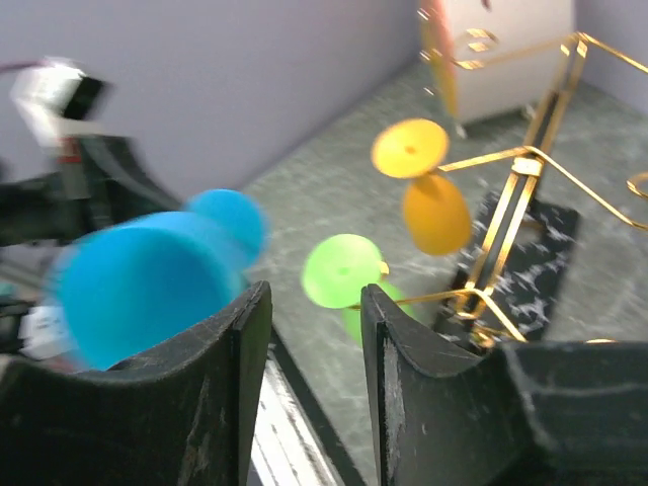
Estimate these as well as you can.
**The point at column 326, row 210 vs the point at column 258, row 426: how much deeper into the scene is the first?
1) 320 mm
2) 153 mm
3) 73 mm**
2

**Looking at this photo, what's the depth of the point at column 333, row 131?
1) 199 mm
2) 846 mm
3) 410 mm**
2

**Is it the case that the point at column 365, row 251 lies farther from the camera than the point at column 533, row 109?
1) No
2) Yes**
1

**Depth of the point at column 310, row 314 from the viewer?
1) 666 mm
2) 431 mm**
1

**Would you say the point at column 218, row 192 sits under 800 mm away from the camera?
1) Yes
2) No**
1

